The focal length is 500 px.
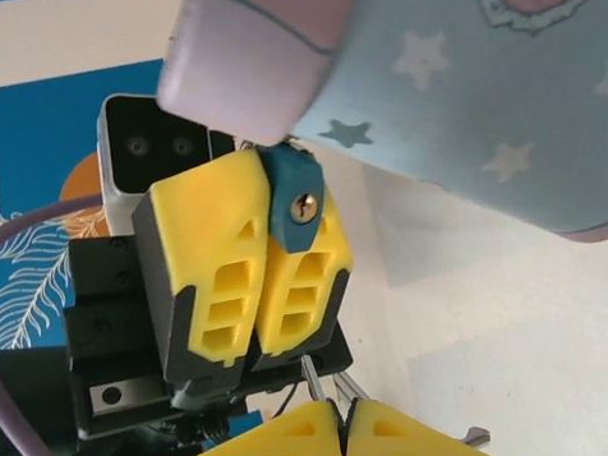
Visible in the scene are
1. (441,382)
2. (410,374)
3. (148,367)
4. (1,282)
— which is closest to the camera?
(148,367)

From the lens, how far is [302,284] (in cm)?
14.7

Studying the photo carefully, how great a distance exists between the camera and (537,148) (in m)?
0.080

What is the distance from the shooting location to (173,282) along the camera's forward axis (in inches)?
5.16

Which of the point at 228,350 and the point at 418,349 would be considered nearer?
the point at 228,350

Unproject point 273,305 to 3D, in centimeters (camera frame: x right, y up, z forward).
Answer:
(-0.9, -2.3, 14.8)

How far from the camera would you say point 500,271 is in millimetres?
235

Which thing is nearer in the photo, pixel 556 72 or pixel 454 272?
pixel 556 72

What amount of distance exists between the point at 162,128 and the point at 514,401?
0.713 feet

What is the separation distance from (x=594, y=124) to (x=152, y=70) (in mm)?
730

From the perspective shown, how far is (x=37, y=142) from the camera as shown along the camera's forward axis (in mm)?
703

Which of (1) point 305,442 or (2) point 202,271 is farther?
(2) point 202,271

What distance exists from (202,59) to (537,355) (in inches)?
8.15

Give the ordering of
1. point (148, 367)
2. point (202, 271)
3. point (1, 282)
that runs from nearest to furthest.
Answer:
1. point (202, 271)
2. point (148, 367)
3. point (1, 282)

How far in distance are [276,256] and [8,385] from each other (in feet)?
0.493

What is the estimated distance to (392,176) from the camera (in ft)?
1.119

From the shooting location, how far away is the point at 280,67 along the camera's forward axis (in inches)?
2.86

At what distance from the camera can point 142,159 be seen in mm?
210

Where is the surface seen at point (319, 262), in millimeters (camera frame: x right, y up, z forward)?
(5, -10, 149)

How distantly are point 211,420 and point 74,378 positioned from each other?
0.205 ft

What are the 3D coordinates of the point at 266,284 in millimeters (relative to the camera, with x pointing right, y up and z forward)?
(-11, -16, 146)

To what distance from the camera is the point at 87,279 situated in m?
0.178

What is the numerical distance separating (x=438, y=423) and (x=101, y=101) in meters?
0.609
